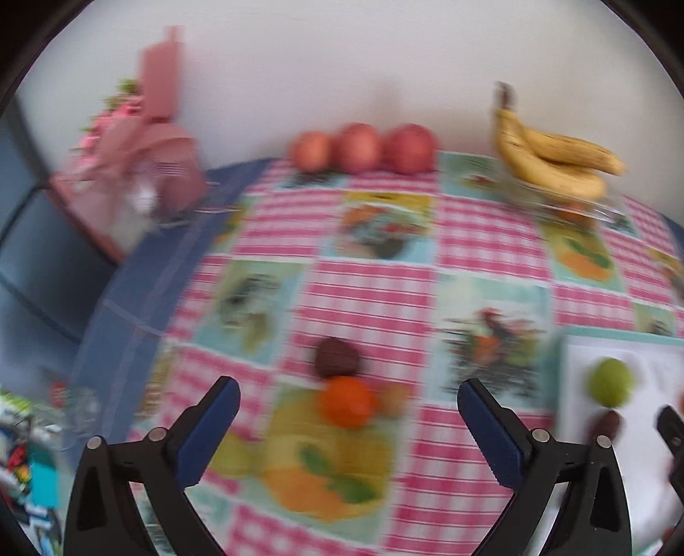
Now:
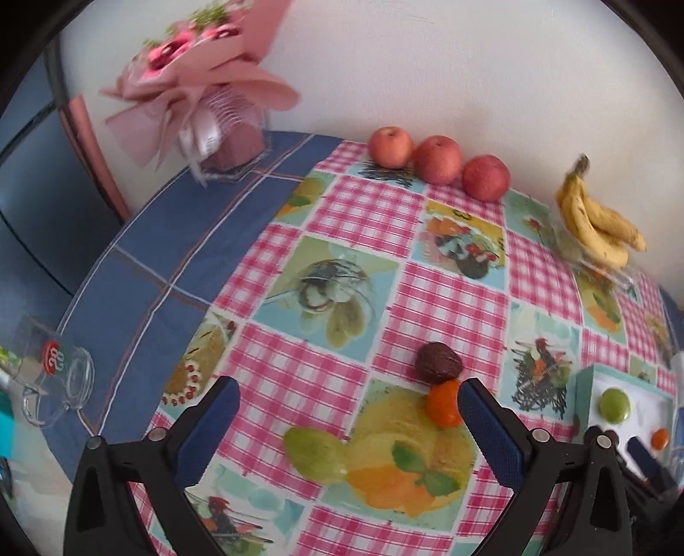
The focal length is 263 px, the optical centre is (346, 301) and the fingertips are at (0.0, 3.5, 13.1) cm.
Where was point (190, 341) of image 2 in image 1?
[150, 367]
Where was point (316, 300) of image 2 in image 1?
[234, 315]
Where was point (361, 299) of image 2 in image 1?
[273, 307]
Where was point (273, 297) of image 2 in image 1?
[203, 319]
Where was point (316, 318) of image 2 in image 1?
[235, 332]
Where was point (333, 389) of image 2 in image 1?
[245, 394]
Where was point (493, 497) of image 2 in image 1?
[423, 509]
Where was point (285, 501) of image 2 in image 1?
[216, 497]
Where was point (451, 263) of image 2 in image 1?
[366, 249]
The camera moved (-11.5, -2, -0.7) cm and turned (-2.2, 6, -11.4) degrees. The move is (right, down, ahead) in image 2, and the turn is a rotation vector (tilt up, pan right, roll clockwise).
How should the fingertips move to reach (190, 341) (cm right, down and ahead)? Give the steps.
Same point in image 1: (150, 367)
Lens distortion: too large to triangulate
Estimated depth: about 22.9 cm
Right of the camera: about -15.7 cm
Down from the camera: about 4.0 cm
From the fingertips = (right, down, depth) - fingertips = (-15.7, 4.0, 22.9) - (0.0, 3.5, 13.1) = (-15.7, 0.5, 9.8) cm
Would closing now pinch that exact spot? no
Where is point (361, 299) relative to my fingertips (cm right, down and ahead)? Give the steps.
Same point in image 1: (273, 307)
Lens distortion: small
Corrected for the turn = (273, 307) rotated by (2.2, -6, 11.4) degrees = (244, 279)
Parallax in x = 244 - 361 = -117 px
Pixels from centre = 244 - 346 = -102 px
Depth = (focal length * move right - pixels from centre * move ahead) / parallax = (263 * (-11.5) - (-102) * (-0.7)) / (-117) = (-3024.5 - 71.4) / (-117) = -3095.9 / (-117) = 26.5 cm
Right of the camera = (x - centre x) * depth / focal length = (361 - 346) * 26.5 / 263 = 1.5 cm
Down from the camera = (y - centre y) * depth / focal length = (299 - 301) * 26.5 / 263 = -0.2 cm
From the fingertips = (right, down, depth) - fingertips = (1.5, -0.2, 26.5) - (0.0, 3.5, 13.1) = (1.5, -3.7, 13.4) cm
Would closing now pinch that exact spot? no
